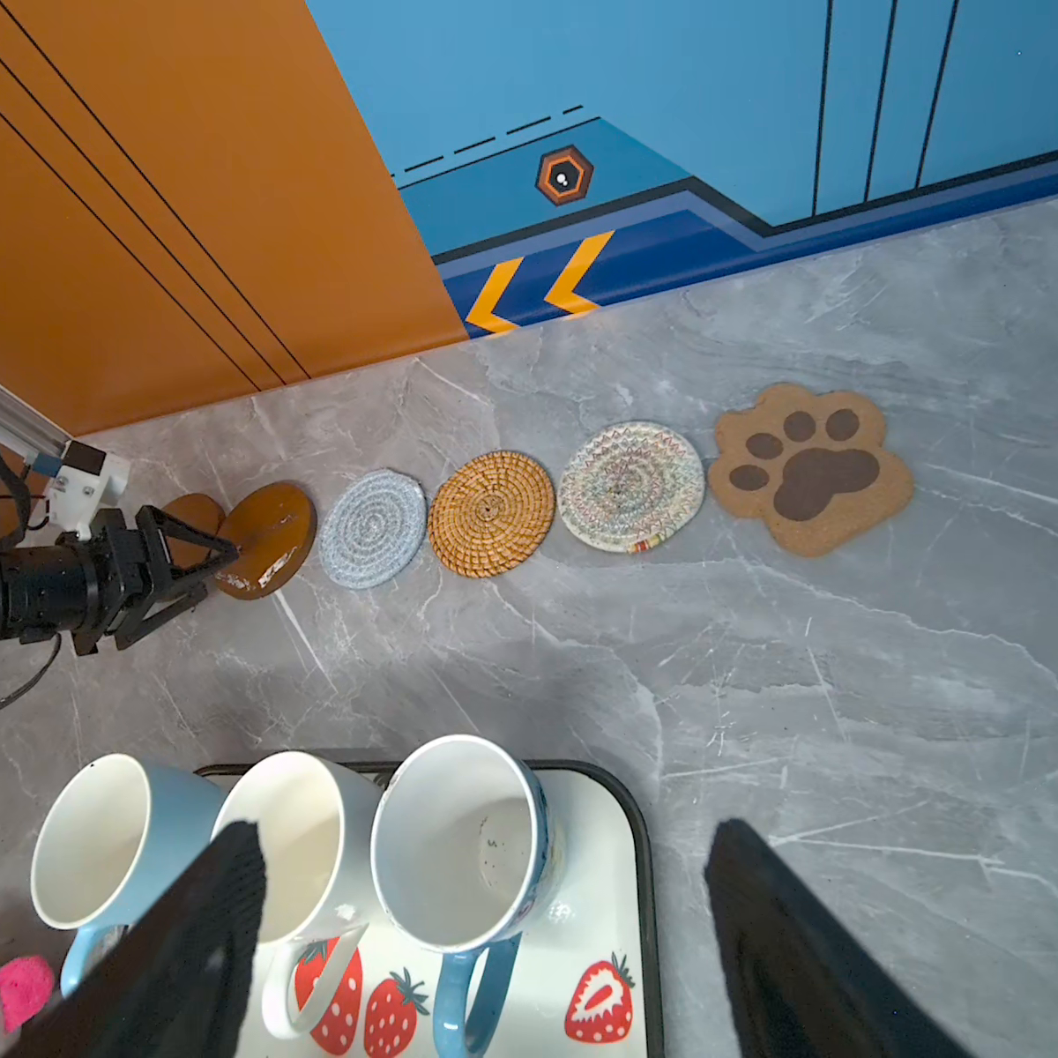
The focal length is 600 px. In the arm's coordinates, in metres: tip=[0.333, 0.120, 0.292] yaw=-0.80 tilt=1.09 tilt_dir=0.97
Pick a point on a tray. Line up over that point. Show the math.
Tray: at (593, 931)
Where the gripper would land: (681, 904)
Gap right in the image ~ -0.047 m
Gap up in the image ~ -0.011 m
Image right, in the arm's axes = (cos(yaw), sin(yaw)) = (cos(-0.80), sin(-0.80)) = (0.697, -0.717)
Image up, in the arm's axes = (-sin(yaw), cos(yaw)) = (0.717, 0.697)
Move = gap right * image right + gap up * image up = -0.047 * (0.697, -0.717) + (-0.011) * (0.717, 0.697) = (-0.041, 0.026) m
New position = tip + move = (0.333, 0.120) + (-0.041, 0.026) = (0.292, 0.146) m
Length of the move = sqrt((-0.041)**2 + 0.026**2) = 0.049 m
Lined up before the move (within 0.02 m)? 0.049 >= 0.02, so no
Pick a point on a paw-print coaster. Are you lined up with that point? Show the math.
Paw-print coaster: at (805, 472)
Where the gripper would land: (681, 904)
Gap right in the image ~ 0.123 m
Gap up in the image ~ 0.227 m
Image right, in the arm's axes = (cos(yaw), sin(yaw)) = (cos(-0.80), sin(-0.80)) = (0.697, -0.717)
Image up, in the arm's axes = (-sin(yaw), cos(yaw)) = (0.717, 0.697)
Move = gap right * image right + gap up * image up = 0.123 * (0.697, -0.717) + 0.227 * (0.717, 0.697) = (0.248, 0.070) m
New position = tip + move = (0.333, 0.120) + (0.248, 0.070) = (0.581, 0.190) m
Length of the move = sqrt(0.248**2 + 0.070**2) = 0.258 m
Lined up (within 0.02 m)? 0.258 >= 0.02, so no
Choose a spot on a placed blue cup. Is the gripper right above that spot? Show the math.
Placed blue cup: at (464, 828)
Where the gripper would land: (681, 904)
Gap right in the image ~ -0.111 m
Gap up in the image ~ 0.037 m
Image right, in the arm's axes = (cos(yaw), sin(yaw)) = (cos(-0.80), sin(-0.80)) = (0.697, -0.717)
Image up, in the arm's axes = (-sin(yaw), cos(yaw)) = (0.717, 0.697)
Move = gap right * image right + gap up * image up = -0.111 * (0.697, -0.717) + 0.037 * (0.717, 0.697) = (-0.051, 0.105) m
New position = tip + move = (0.333, 0.120) + (-0.051, 0.105) = (0.282, 0.225) m
Length of the move = sqrt((-0.051)**2 + 0.105**2) = 0.117 m
Lined up (within 0.02 m)? 0.117 >= 0.02, so no
